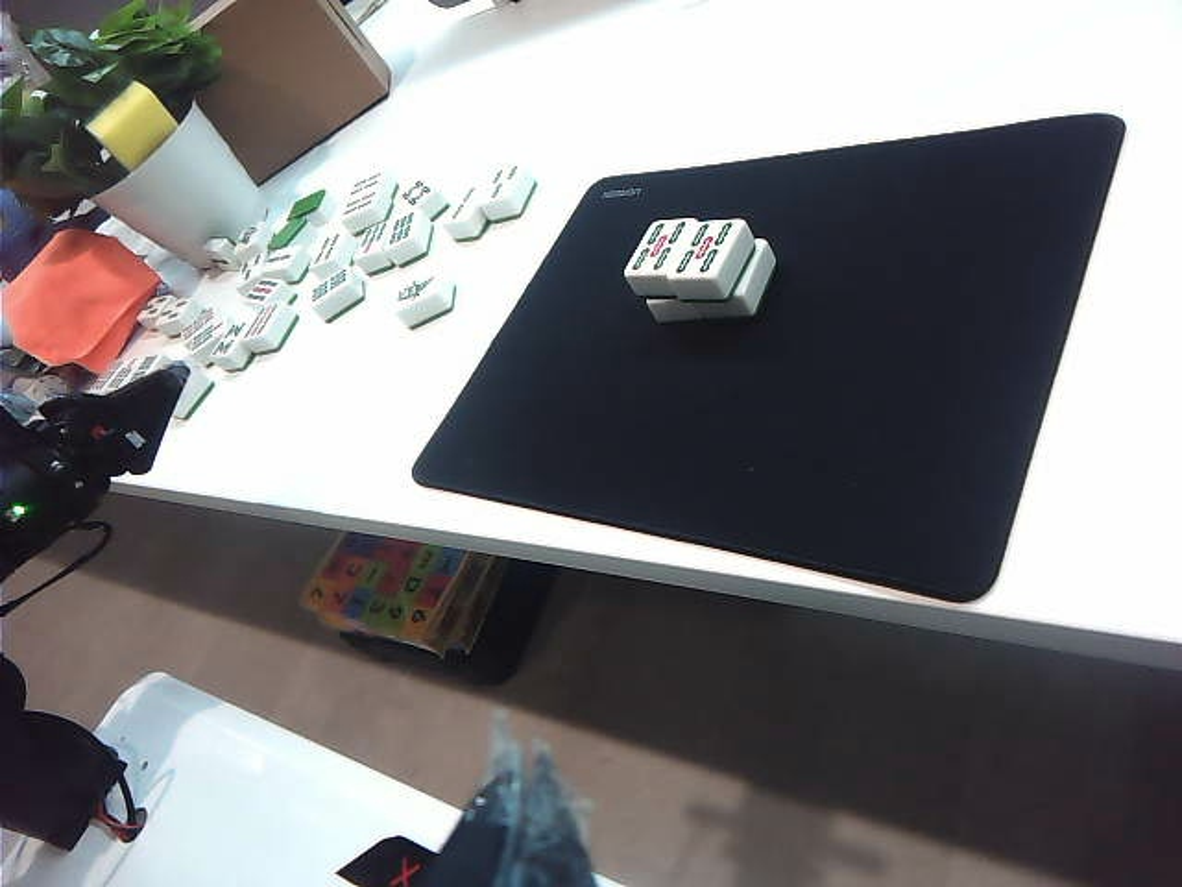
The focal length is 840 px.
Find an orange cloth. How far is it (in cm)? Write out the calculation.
Position in the image: (71, 305)
Edge pixels: (34, 356), (122, 246)
Span in pixels = √((122 - 34)² + (356 - 246)²) = 141 px
Actual span ≈ 16.1 cm
Depth = focal length × actual span / span in pixels = 840 × 16.1 / 141 = 95.9 cm
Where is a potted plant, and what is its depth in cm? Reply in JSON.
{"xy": [191, 193], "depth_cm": 93.6}
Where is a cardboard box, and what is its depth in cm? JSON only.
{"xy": [301, 69], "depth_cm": 100.7}
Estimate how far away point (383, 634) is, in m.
1.427
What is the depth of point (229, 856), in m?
0.447
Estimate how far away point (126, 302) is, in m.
0.978
